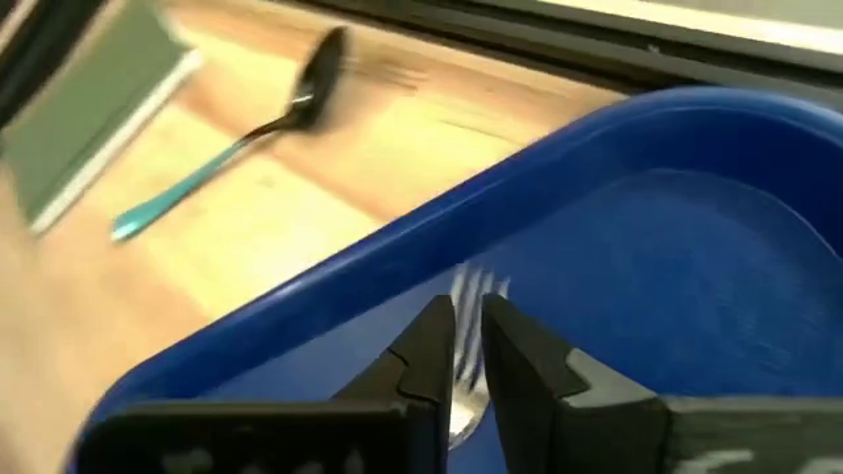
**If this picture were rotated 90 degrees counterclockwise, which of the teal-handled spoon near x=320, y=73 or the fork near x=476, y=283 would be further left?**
the teal-handled spoon

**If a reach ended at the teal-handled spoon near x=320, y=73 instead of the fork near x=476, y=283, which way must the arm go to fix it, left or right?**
right

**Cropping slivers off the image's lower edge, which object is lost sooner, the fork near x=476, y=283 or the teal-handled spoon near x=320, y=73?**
the fork

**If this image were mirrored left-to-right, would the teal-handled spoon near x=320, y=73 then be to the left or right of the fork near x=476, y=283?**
right

